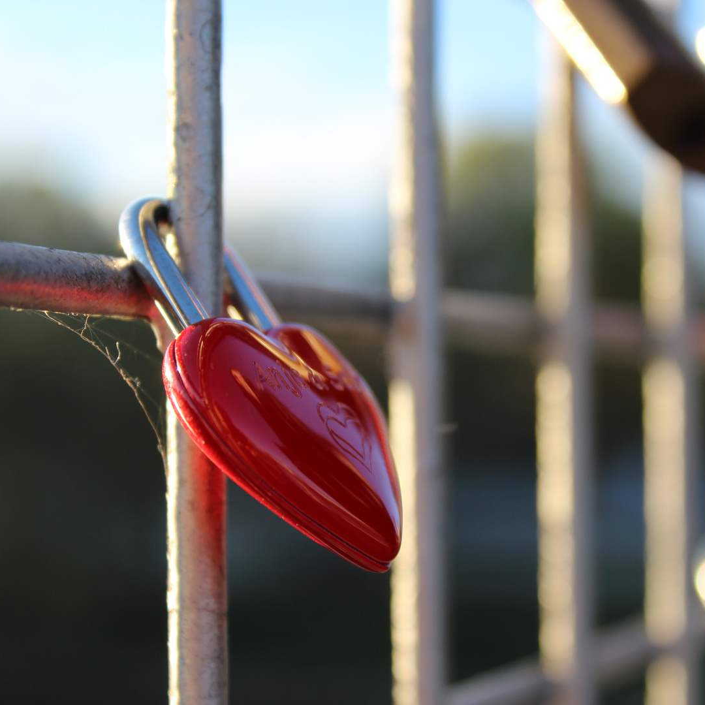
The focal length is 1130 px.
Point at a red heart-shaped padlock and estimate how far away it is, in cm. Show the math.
Location: (275, 405)
Edges: (123, 215), (393, 557)
Size in pixels = sqrt((393 - 123)^2 + (557 - 215)^2) = 436 px
Real size ≈ 6.1 cm
Depth = focal length * real size / size in pixels = 1130 * 6.1 / 436 = 15.8 cm
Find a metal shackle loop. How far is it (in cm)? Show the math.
Location: (158, 262)
Edges: (132, 203), (187, 327)
Size in pixels = sqrt((187 - 132)^2 + (327 - 203)^2) = 136 px
Real size ≈ 2.0 cm
Depth = focal length * real size / size in pixels = 1130 * 2.0 / 136 = 16.6 cm
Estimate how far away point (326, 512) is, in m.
0.156
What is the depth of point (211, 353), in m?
0.154
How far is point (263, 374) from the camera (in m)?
0.156
